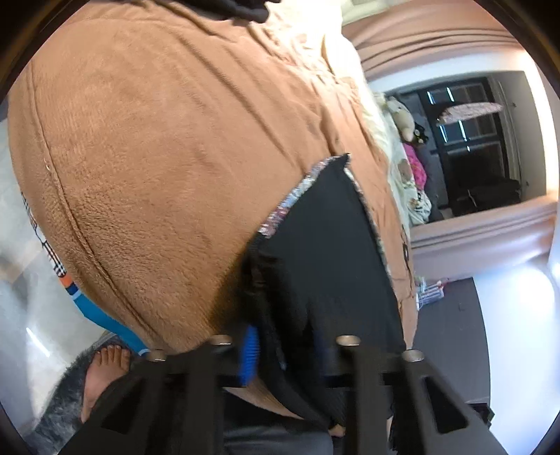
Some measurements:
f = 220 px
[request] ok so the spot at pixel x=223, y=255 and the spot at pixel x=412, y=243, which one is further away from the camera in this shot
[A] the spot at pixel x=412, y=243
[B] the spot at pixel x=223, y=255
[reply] [A] the spot at pixel x=412, y=243
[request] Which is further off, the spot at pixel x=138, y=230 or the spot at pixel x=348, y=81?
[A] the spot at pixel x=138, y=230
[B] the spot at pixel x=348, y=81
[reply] [B] the spot at pixel x=348, y=81
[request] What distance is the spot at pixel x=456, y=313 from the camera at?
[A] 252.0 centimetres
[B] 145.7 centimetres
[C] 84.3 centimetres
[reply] [B] 145.7 centimetres
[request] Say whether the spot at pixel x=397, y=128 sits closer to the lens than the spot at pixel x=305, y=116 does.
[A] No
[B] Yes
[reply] [A] No
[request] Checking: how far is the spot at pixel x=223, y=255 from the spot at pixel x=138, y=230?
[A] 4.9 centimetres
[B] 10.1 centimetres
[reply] [A] 4.9 centimetres
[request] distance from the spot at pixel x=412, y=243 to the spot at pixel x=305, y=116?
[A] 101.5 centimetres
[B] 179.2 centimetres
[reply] [B] 179.2 centimetres
